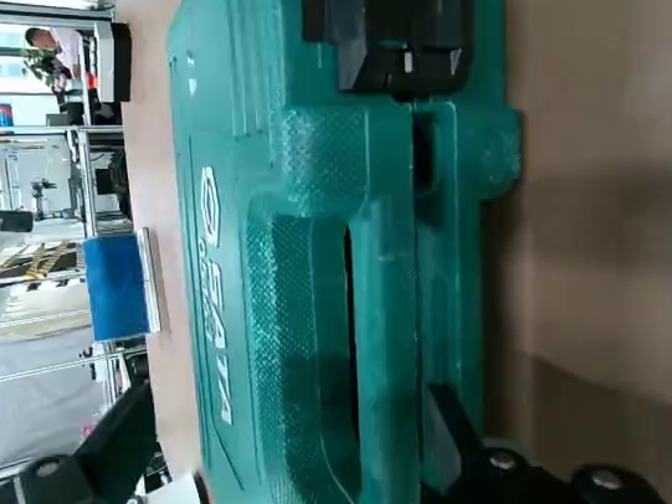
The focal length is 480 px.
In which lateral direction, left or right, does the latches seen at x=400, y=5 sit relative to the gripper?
I'd say right.

